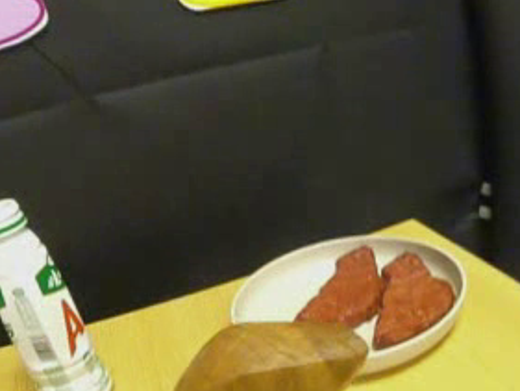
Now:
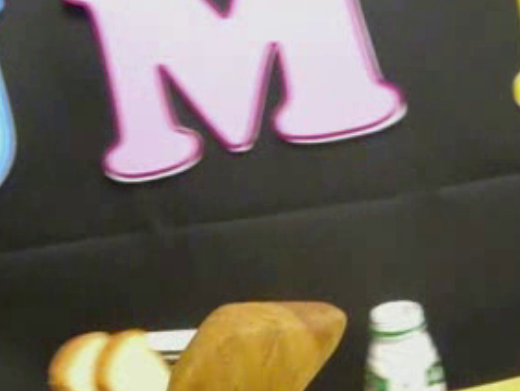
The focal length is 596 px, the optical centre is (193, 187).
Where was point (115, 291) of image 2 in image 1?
out of view
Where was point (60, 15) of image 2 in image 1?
out of view
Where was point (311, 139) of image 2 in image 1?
out of view
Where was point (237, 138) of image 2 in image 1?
out of view
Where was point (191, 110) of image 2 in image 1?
out of view
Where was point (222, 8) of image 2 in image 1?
out of view
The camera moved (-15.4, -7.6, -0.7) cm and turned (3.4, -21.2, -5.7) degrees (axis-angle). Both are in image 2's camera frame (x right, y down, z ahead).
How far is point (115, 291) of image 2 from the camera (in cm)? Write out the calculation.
Match in image 1: out of view, so can't triangulate
Depth: about 74.8 cm
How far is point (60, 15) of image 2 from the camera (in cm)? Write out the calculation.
Match in image 1: out of view, so can't triangulate
Depth: about 70.7 cm
